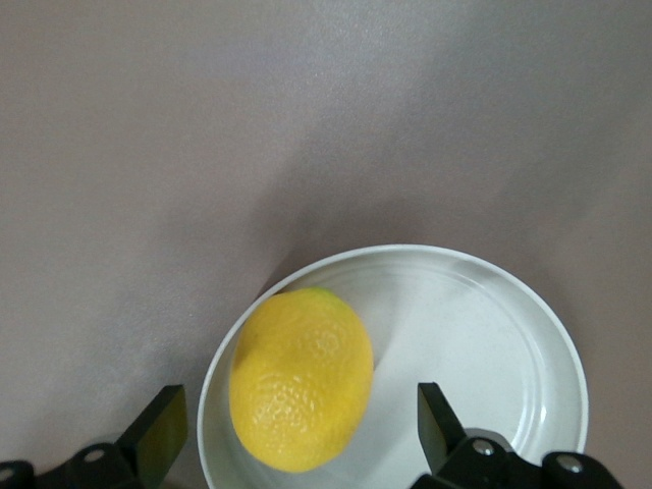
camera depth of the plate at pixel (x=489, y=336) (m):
0.22
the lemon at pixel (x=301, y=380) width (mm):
64
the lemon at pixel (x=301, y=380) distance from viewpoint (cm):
16
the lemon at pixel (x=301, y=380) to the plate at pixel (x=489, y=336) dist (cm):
11
